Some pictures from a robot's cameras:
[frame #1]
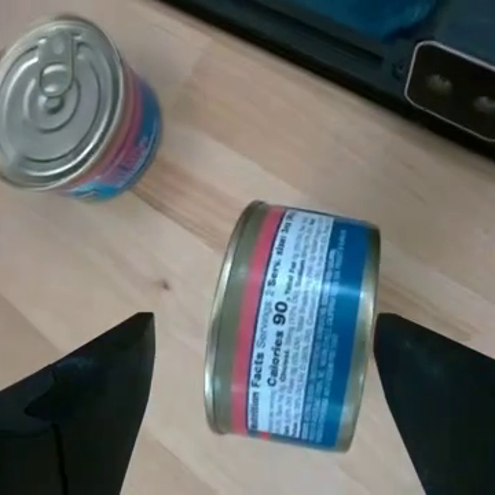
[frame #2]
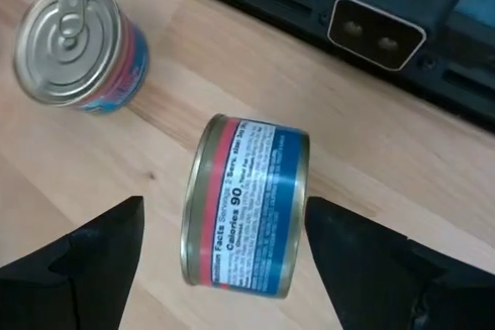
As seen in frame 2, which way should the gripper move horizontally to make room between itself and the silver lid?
Right.
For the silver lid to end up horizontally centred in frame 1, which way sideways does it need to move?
Right.
